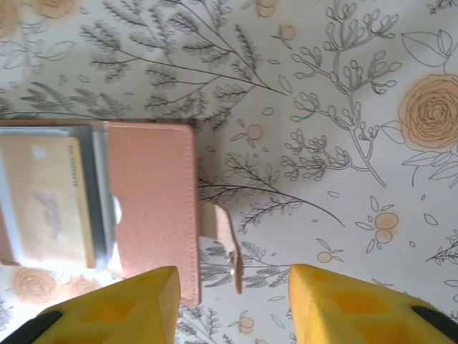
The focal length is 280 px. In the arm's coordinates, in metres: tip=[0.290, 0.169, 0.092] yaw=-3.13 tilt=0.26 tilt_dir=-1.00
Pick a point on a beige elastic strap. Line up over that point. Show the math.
Beige elastic strap: at (215, 220)
Going straight down, the gripper lands at: (251, 201)
Offset right in the image ~ -0.018 m
Offset up in the image ~ -0.004 m
Image right, in the arm's axes = (cos(yaw), sin(yaw)) = (cos(-3.13), sin(-3.13)) = (-1.000, -0.012)
Image up, in the arm's axes = (-sin(yaw), cos(yaw)) = (0.012, -1.000)
Move = offset right * image right + offset up * image up = -0.018 * (-1.000, -0.012) + (-0.004) * (0.012, -1.000) = (0.018, 0.004) m
Target = tip + move = (0.290, 0.169) + (0.018, 0.004) = (0.308, 0.173) m
Length of the move = sqrt(0.018**2 + 0.004**2) = 0.018 m
Lined up before the move (within 0.02 m)? 0.018 < 0.02, so yes
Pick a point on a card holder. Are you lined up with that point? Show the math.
Card holder: at (159, 228)
Going straight down, the gripper lands at: (251, 201)
Offset right in the image ~ -0.051 m
Offset up in the image ~ -0.011 m
Image right, in the arm's axes = (cos(yaw), sin(yaw)) = (cos(-3.13), sin(-3.13)) = (-1.000, -0.012)
Image up, in the arm's axes = (-sin(yaw), cos(yaw)) = (0.012, -1.000)
Move = offset right * image right + offset up * image up = -0.051 * (-1.000, -0.012) + (-0.011) * (0.012, -1.000) = (0.051, 0.012) m
Target = tip + move = (0.290, 0.169) + (0.051, 0.012) = (0.341, 0.181) m
Length of the move = sqrt(0.051**2 + 0.012**2) = 0.052 m
Lined up (within 0.02 m)? 0.052 >= 0.02, so no
